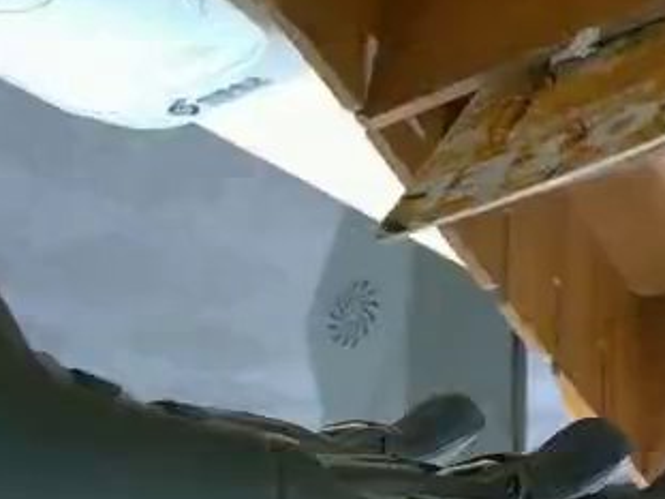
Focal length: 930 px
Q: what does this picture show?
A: a blurry, tilted close-up of a pale grey surface with a swirl-shaped vent pattern, next to brown wooden-looking panels and a yellowish patterned piece, with dark gripper parts along the bottom.
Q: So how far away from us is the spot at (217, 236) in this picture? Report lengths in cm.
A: The image puts the spot at (217, 236) at a depth of 245.5cm.
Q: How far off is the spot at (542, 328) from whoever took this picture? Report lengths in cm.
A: The spot at (542, 328) appears at a camera distance of 21.3cm.
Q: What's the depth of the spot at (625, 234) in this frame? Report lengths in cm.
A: The spot at (625, 234) sits 23.7cm from the camera.
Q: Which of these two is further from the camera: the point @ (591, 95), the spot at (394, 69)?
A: When the point @ (591, 95) and the spot at (394, 69) are compared by camera distance, the farther is the spot at (394, 69).
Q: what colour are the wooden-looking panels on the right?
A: they're an orangey brown.
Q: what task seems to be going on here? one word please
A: unclear
